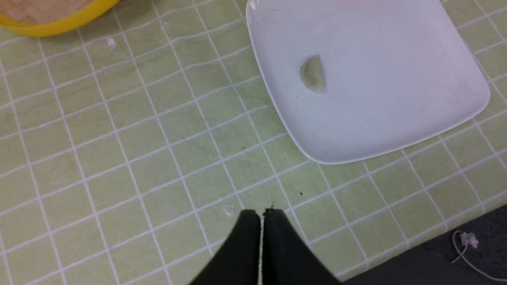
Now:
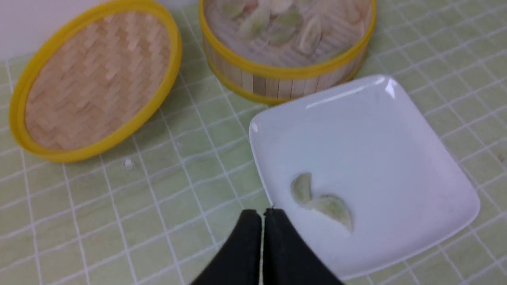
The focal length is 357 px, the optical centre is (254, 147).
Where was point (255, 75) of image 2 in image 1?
out of view
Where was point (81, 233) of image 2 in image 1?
[66, 113]
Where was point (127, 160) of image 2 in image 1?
[110, 39]
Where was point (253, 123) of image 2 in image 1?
[251, 1]
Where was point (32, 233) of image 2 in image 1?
[12, 111]
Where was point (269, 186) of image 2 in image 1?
[267, 71]
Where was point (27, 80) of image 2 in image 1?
out of view
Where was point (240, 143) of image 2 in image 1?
[235, 25]
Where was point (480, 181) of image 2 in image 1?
[491, 74]
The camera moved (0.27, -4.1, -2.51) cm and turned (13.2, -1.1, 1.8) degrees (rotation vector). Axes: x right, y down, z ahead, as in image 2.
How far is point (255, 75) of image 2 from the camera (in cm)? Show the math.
Same point in image 1: out of view, so can't triangulate
Depth by eye ≈ 47.9 cm
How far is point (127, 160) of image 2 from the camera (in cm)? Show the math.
Same point in image 1: (110, 39)
Lens distortion: small
Corrected for the turn = (110, 39) rotated by (-13.2, 1.1, -1.8) degrees = (122, 129)
Disparity in y = 129 - 160 = -31 px
Pixels from centre = 129 - 147 = -18 px
Depth = (focal length · move down - pixels from centre · move ahead) / disparity = (357 · (-4.1) - (-18) · (-2.51)) / (-31) = (-1463.7 - 45.18) / (-31) = -1508.88 / (-31) = 48.7 cm
